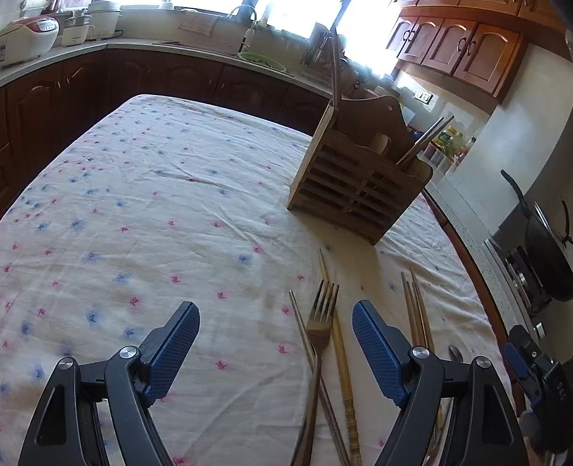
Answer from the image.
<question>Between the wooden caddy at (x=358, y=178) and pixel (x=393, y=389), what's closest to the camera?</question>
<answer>pixel (x=393, y=389)</answer>
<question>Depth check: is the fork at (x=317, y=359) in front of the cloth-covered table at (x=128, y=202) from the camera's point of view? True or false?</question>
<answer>true</answer>
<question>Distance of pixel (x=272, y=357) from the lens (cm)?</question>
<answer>16.6 cm</answer>
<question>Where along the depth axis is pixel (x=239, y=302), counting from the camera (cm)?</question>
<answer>18.8 cm</answer>
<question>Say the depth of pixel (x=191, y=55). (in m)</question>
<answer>0.904 m</answer>
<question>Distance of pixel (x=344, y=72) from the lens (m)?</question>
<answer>1.365 m</answer>
